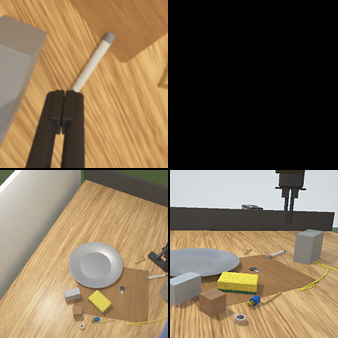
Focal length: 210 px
Prompt: Compute the depth difference, pixel (42,36) minus pixel (19,59). Report lengths in inches.
Response: 2.3

Prompt: Estimate the camera's range to the marker at pixel (94,61). Report lengths in inches.
Response: 11.0

Prompt: Q: distance between pixel (103,80) and the marker at pixel (94,61) (inches)?
Response: 1.6

